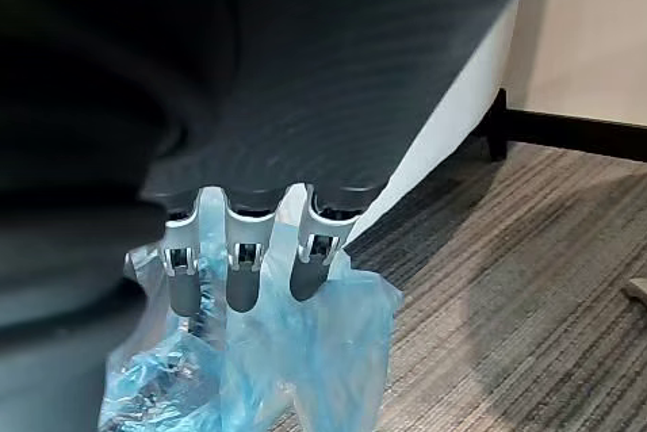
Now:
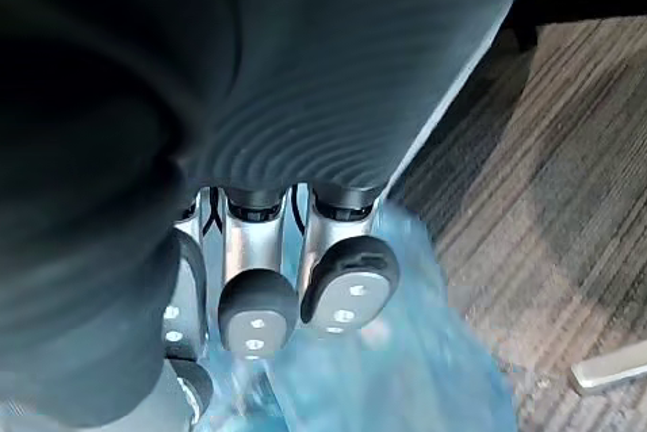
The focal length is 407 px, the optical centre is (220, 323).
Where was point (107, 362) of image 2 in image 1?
moved
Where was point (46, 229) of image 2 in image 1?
on the gripper
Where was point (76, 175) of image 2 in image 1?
on the gripper
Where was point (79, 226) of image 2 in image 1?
on the gripper
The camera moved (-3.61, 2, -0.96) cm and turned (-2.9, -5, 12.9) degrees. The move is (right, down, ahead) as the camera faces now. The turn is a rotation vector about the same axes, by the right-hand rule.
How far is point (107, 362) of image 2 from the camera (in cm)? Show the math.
In image 1: it moved, so can't triangulate
Depth by eye ≈ 7.5 cm
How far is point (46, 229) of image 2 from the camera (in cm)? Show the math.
In image 1: it moves with the camera, so can't triangulate
Depth by eye ≈ 5.2 cm
